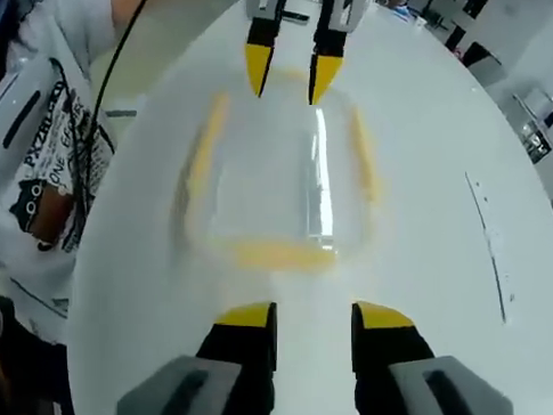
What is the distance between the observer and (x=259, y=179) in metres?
0.254

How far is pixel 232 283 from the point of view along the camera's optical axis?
0.200 meters

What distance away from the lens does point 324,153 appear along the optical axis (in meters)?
0.288

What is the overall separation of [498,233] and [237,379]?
0.463 metres

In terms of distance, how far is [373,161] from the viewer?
30.0 centimetres

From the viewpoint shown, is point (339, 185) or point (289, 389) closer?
point (289, 389)

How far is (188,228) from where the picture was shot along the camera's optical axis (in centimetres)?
21.5

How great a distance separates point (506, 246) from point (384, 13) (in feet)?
4.628

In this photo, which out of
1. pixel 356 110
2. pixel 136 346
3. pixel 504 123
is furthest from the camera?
pixel 504 123

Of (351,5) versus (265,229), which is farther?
(265,229)

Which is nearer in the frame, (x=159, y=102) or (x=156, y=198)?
(x=156, y=198)

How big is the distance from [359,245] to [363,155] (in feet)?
0.428

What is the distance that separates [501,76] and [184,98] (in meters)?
1.811

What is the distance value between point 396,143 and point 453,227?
157 millimetres

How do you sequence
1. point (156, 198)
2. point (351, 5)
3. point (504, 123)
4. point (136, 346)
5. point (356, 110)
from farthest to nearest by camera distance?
point (504, 123) → point (356, 110) → point (156, 198) → point (136, 346) → point (351, 5)

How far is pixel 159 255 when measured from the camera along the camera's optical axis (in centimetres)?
19.8

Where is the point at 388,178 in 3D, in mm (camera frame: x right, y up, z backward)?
(146, 38, -290)

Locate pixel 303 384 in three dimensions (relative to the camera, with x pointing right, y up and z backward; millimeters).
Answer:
(17, -152, -164)

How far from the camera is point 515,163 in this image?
44.7cm

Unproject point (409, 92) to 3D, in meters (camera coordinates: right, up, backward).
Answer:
(0.292, 0.261, -0.436)

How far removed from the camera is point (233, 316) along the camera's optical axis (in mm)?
92

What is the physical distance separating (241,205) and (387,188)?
0.181 meters

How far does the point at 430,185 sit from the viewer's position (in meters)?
0.302
